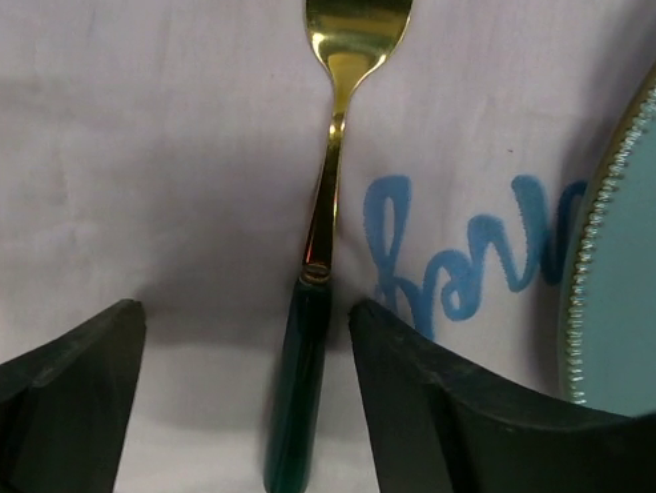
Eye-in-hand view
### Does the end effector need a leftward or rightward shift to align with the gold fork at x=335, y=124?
right

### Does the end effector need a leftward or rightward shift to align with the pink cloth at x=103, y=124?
left

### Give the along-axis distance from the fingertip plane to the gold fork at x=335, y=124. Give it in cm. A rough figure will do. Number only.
2

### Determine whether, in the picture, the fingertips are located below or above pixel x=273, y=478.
above

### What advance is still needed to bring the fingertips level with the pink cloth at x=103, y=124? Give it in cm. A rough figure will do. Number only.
3

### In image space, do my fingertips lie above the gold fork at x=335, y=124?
no

